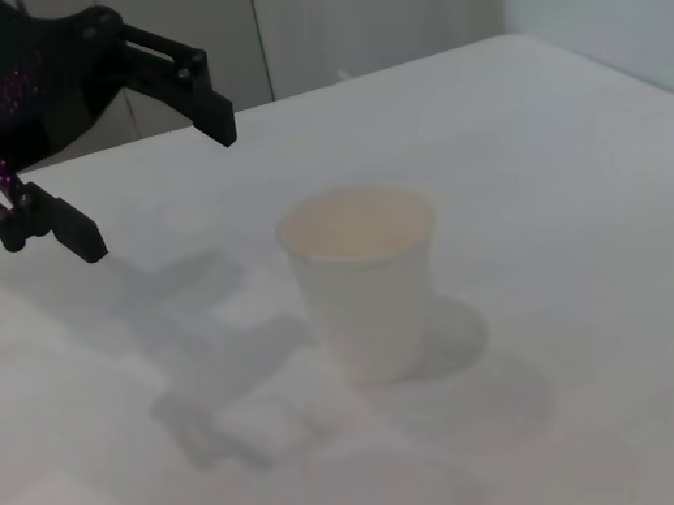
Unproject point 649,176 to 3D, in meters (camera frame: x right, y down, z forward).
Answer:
(0.206, -0.050, 0.523)

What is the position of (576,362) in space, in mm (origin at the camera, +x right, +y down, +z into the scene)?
(117, 54, 384)

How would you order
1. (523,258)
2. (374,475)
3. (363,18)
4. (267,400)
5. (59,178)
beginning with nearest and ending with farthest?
(374,475)
(267,400)
(523,258)
(59,178)
(363,18)

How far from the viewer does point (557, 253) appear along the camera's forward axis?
464 millimetres

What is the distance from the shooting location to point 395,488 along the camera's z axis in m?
0.33

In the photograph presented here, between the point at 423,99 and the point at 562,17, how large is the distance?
0.15 metres

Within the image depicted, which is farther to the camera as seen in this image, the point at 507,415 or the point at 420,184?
the point at 420,184

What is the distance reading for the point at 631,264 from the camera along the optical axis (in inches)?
17.51

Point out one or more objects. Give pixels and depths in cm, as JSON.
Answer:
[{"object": "cup", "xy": [357, 281], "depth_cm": 34.4}]

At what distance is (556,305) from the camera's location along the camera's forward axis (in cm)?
42.3

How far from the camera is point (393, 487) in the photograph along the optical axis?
13.16 inches

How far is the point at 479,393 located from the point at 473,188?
20.2 centimetres

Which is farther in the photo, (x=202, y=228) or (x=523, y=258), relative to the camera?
(x=202, y=228)

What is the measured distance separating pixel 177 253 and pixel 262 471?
0.21m

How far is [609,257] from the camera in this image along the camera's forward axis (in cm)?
45.4

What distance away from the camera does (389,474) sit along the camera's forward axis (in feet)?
1.12

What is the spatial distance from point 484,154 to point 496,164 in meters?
0.02

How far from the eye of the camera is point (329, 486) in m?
0.34
